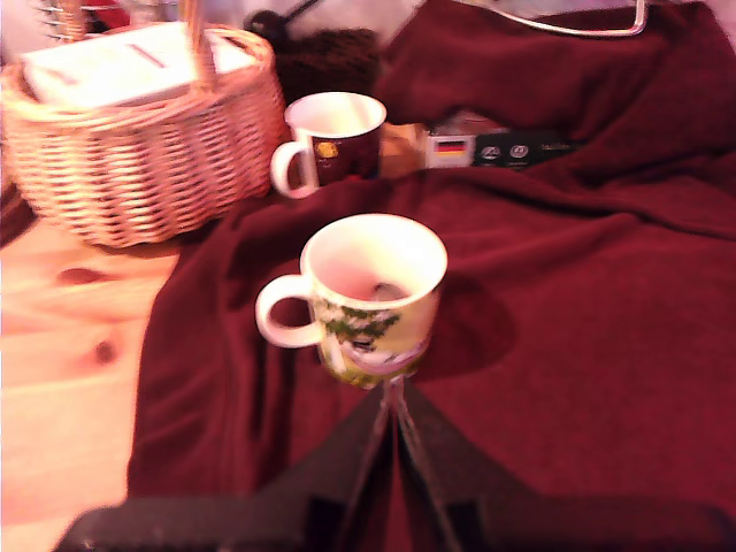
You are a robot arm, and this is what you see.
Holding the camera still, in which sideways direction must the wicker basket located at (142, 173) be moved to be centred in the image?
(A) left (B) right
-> B
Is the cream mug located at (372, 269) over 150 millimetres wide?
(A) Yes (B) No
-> B
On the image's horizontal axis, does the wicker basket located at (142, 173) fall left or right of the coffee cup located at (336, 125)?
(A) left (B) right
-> A
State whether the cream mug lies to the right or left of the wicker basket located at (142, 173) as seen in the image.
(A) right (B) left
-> A
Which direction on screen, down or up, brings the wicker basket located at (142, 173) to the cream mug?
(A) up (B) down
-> B
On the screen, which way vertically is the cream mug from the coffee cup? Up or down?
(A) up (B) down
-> B
